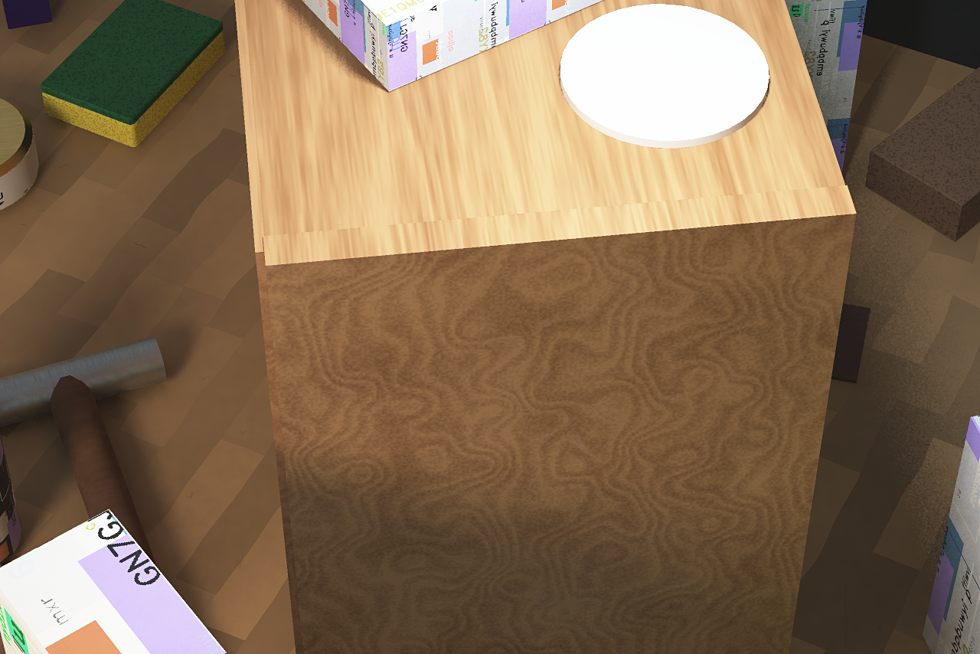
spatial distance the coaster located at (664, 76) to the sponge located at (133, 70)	63 centimetres.
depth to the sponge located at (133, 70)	152 centimetres.
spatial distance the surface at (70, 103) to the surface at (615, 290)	66 centimetres.
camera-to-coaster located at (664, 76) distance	98 centimetres.
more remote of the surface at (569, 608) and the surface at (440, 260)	The surface at (569, 608).
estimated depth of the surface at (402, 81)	98 centimetres.
